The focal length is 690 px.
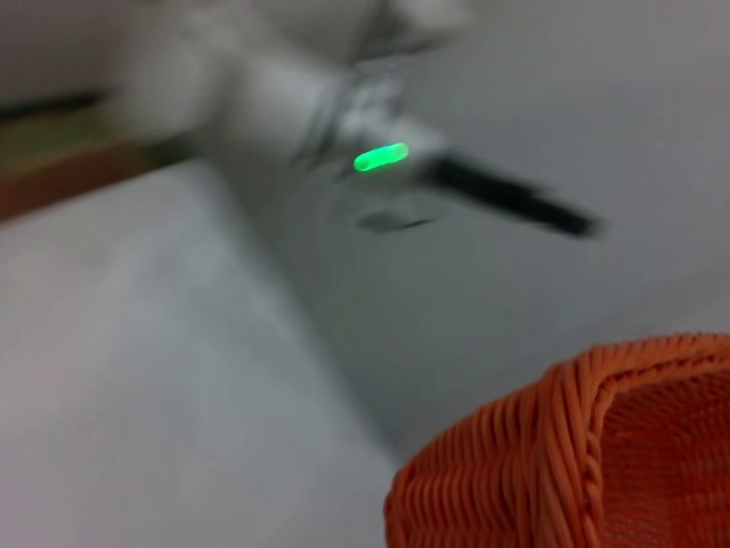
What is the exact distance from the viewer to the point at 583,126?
0.778m

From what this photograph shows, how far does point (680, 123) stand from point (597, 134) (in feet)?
0.277

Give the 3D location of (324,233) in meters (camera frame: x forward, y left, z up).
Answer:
(0.934, 0.065, 0.057)

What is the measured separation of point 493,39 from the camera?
0.765 meters

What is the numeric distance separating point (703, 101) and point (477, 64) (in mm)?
240

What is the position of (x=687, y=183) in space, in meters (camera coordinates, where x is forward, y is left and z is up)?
(0.774, -0.349, 0.103)

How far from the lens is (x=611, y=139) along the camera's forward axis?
0.775 m

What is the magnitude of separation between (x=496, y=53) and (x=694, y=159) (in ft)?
0.801

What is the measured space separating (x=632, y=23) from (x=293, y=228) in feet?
1.567

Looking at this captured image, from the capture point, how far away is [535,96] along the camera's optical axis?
78.0cm

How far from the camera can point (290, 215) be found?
3.052 feet

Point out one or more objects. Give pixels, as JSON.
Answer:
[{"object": "orange basket", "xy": [593, 457]}]

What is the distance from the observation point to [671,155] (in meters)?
0.764

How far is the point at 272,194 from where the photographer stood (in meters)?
0.922

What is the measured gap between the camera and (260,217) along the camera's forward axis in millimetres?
936
